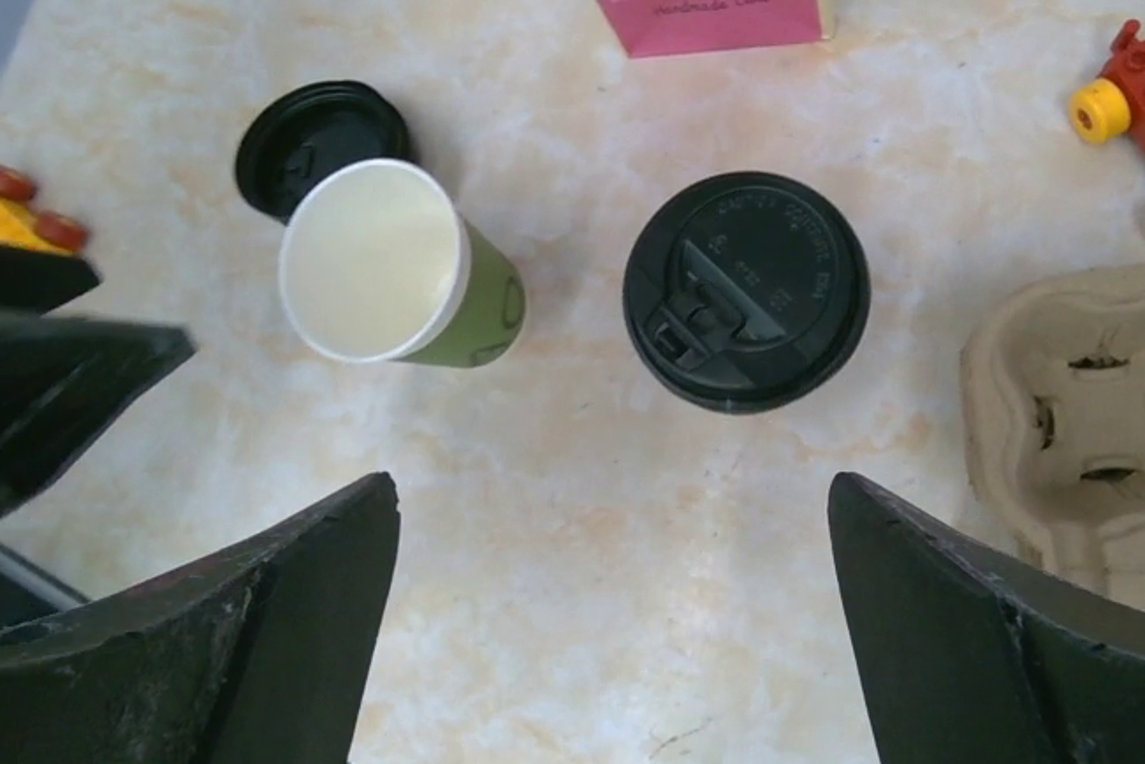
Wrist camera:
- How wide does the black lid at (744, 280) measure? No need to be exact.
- 86 mm
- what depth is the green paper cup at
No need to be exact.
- 360 mm
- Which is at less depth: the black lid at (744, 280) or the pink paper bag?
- The black lid
